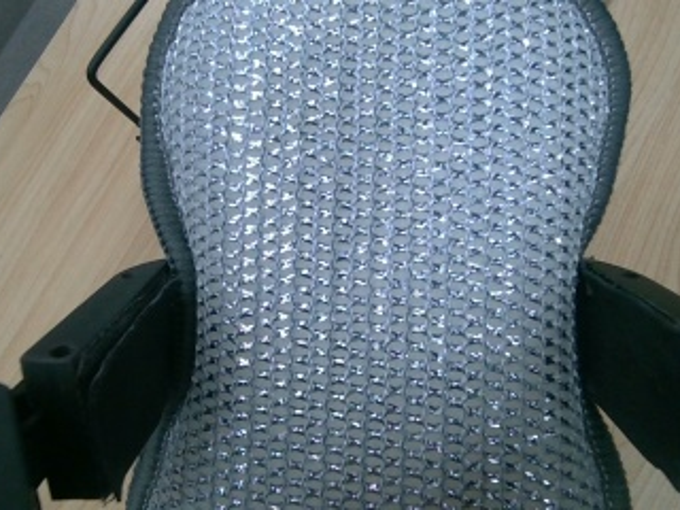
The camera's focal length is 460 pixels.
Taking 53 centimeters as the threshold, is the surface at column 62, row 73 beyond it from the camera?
no

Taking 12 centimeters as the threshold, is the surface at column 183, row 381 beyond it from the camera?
no

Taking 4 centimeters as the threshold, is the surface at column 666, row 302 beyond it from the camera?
yes

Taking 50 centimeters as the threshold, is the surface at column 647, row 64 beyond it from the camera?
no

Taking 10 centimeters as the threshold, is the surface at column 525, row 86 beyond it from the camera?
no

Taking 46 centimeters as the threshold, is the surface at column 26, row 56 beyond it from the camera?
yes

